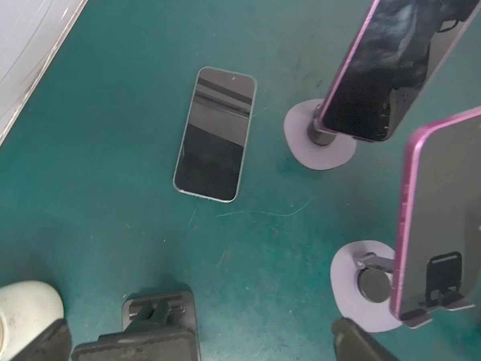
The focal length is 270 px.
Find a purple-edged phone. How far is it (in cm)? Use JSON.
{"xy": [458, 157], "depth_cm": 15.7}
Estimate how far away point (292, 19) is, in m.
0.363
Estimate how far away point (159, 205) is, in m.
0.295
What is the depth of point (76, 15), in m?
0.355
